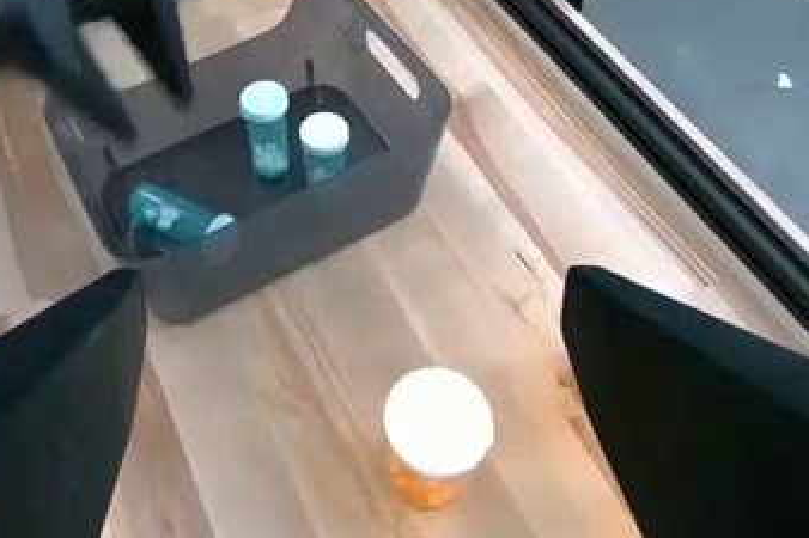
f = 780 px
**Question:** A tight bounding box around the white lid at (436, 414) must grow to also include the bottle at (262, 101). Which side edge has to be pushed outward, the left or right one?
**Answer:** Left

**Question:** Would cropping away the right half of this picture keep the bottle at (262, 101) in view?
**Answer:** Yes

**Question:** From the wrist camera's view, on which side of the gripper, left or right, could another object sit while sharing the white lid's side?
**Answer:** Right

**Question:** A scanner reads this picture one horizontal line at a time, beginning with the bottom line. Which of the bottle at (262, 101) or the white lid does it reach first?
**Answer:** The white lid

